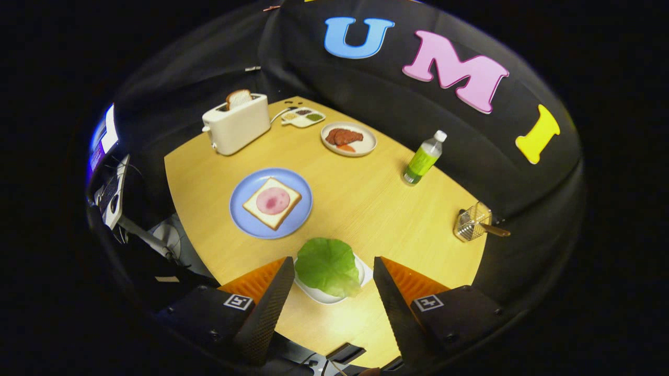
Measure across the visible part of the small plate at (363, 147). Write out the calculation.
Real span ≈ 20.2 cm
Edges: (320, 135), (376, 142)
Apparent span = √((376 - 320)² + (142 - 135)²) = 56 px
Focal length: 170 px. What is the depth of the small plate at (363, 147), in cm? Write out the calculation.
Distance from the camera = focal length · real span / apparent span = 170 · 20.2 / 56 = 61.3 cm
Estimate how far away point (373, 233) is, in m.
0.384
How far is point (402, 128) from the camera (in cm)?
62.2
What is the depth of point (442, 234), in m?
0.395
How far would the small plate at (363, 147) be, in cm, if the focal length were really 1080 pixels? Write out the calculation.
Distance from the camera = focal length · real span / apparent span = 1080 · 20.2 / 56 = 389.6 cm
